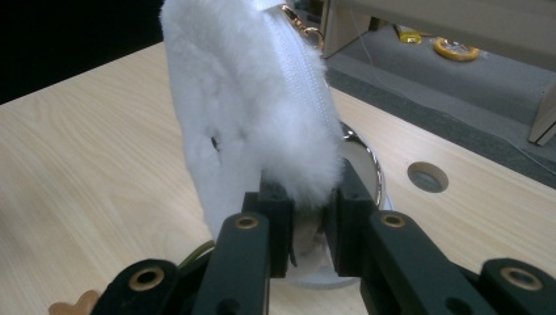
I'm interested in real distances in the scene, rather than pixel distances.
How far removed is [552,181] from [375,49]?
3.869ft

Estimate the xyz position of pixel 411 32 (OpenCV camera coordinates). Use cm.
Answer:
(94.8, -88.8, 201.1)

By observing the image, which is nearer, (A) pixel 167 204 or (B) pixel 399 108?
(A) pixel 167 204

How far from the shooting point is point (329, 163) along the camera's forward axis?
88 mm

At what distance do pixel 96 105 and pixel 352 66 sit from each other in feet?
5.125

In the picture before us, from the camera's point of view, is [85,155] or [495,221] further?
[85,155]

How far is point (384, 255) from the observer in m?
0.062

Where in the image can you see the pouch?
(249, 112)

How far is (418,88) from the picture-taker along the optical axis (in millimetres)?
1579

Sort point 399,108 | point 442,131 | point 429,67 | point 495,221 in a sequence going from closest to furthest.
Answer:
point 495,221 → point 442,131 → point 399,108 → point 429,67

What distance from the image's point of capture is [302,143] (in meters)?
0.087

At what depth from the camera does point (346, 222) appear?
0.079m

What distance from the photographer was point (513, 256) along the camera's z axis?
281mm

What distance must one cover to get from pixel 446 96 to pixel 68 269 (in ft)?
5.697

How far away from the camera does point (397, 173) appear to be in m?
0.350

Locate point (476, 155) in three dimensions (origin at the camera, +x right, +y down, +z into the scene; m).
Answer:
(0.262, -0.002, 0.372)

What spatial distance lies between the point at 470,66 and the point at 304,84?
6.822 feet

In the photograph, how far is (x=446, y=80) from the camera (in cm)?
162.9
